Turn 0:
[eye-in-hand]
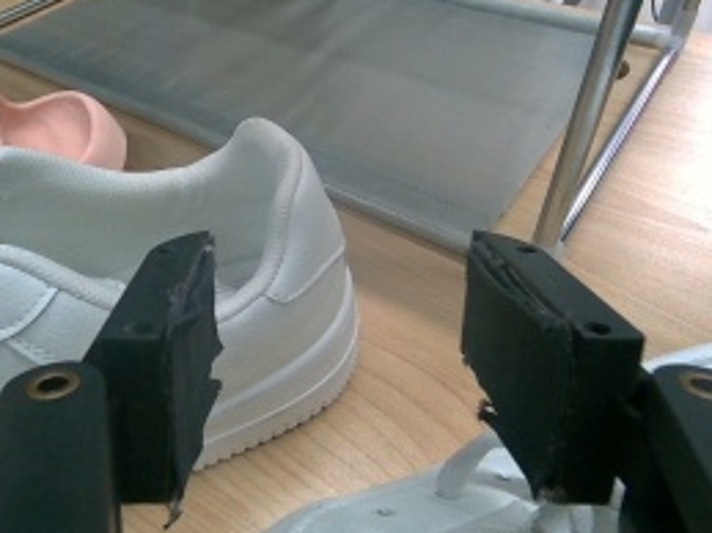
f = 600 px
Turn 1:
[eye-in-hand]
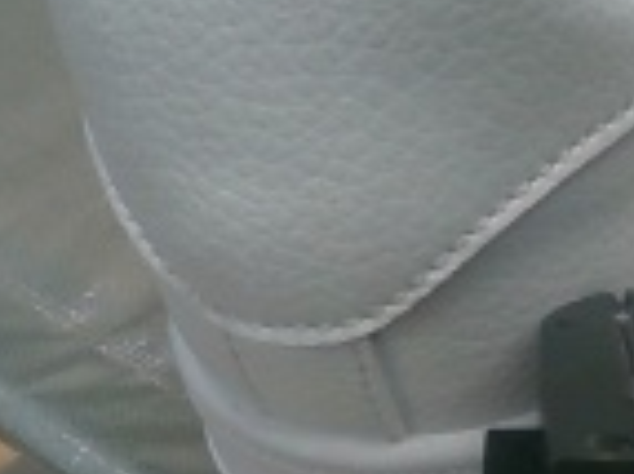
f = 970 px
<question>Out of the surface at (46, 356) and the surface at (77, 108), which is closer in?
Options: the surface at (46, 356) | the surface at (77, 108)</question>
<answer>the surface at (46, 356)</answer>
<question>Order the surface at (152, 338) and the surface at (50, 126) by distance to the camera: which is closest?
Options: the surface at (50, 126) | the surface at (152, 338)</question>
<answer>the surface at (152, 338)</answer>
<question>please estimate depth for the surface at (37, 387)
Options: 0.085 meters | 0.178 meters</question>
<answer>0.178 meters</answer>
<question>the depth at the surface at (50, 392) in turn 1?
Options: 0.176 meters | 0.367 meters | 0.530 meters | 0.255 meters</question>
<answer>0.176 meters</answer>
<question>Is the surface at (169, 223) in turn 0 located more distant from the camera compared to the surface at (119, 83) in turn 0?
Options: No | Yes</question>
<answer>No</answer>
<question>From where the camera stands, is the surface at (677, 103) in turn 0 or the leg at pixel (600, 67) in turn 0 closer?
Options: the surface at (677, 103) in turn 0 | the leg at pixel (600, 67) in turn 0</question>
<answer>the leg at pixel (600, 67) in turn 0</answer>
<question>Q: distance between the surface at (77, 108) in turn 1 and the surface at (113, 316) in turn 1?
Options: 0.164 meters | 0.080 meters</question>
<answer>0.080 meters</answer>
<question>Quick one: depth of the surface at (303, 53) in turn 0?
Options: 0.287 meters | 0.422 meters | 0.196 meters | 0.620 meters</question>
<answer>0.422 meters</answer>
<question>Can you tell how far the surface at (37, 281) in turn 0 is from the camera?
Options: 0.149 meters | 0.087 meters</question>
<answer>0.149 meters</answer>
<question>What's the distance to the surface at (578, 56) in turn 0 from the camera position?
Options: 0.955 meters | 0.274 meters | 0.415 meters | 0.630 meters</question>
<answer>0.415 meters</answer>
